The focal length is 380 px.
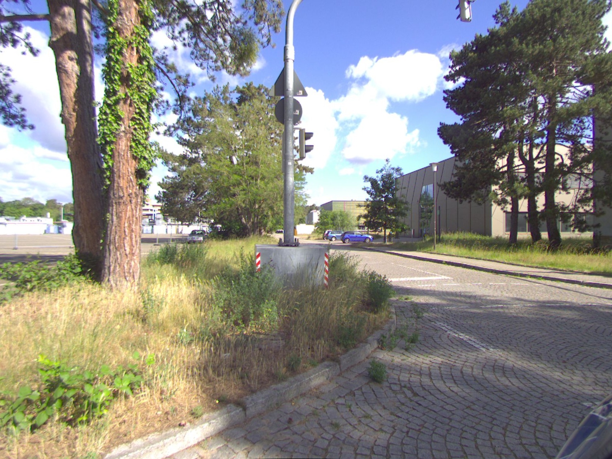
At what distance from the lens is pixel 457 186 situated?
2715cm

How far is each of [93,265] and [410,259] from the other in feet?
51.7

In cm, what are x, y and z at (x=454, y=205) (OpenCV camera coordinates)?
(1811, -282, 4692)

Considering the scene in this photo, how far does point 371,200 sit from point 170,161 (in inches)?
931

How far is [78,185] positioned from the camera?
296 inches

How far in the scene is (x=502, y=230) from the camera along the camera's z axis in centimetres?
3931

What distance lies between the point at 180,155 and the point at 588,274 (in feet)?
135

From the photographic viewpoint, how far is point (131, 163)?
6.88 meters

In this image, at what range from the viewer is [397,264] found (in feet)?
52.0

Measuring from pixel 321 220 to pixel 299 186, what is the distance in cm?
3074

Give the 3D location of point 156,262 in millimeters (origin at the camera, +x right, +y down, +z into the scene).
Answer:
(-3843, 823, 9682)

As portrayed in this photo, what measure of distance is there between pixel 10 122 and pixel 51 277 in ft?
26.2

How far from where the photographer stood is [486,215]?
132ft

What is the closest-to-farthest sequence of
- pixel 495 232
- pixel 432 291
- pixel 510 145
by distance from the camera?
pixel 432 291, pixel 510 145, pixel 495 232

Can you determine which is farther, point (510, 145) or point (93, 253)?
point (510, 145)

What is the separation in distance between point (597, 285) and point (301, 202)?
86.5 feet

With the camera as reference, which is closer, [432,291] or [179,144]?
[432,291]

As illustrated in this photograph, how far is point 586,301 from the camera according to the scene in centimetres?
794

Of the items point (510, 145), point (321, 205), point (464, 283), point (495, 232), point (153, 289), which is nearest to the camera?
point (153, 289)

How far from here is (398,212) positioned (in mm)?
33821

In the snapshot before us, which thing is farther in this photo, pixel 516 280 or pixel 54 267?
pixel 516 280

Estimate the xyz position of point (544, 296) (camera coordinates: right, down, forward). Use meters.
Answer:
(5.27, 1.42, 8.55)

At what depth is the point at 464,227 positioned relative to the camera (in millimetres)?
44659
